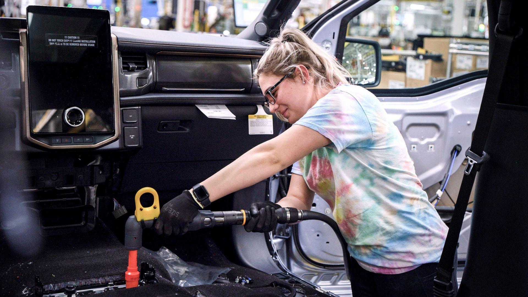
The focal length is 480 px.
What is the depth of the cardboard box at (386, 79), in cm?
420.3
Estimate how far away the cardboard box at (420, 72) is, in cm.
405.5
